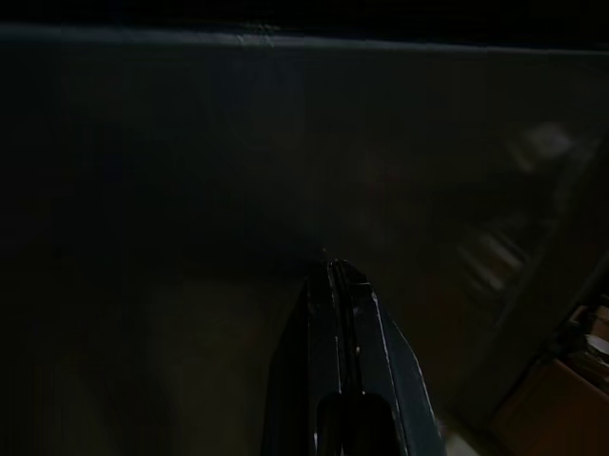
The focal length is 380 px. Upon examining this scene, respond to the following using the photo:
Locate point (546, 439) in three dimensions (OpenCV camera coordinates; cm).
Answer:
(49.0, 42.7, 76.3)

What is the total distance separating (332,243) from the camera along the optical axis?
0.108 meters

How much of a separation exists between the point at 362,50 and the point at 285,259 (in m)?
0.055

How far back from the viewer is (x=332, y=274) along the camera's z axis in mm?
94

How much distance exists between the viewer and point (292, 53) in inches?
2.91

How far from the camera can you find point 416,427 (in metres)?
0.062

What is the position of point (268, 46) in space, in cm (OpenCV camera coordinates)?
(-0.7, -3.5, 7.1)

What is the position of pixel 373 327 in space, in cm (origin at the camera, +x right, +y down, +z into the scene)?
(1.3, 1.9, 7.5)

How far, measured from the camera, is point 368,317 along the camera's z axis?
78 millimetres

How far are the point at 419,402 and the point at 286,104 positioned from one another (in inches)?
2.46

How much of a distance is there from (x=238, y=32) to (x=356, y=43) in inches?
1.02

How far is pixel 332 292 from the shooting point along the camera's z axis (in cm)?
8.7

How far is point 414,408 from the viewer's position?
2.53 inches

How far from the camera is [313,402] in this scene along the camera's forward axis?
6.5cm

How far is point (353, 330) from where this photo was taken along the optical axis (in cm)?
7.5
